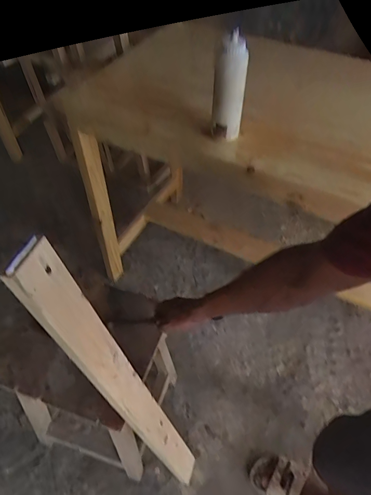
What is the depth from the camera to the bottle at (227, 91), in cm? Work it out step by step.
Edge pixels: (237, 28), (225, 138)
True span across the view ≈ 22.2 cm
Span in pixels = √((237 - 225)² + (138 - 28)²) = 111 px
Focal length ≈ 370 px
Depth = focal length × true span / span in pixels = 370 × 22.2 / 111 = 74.0 cm
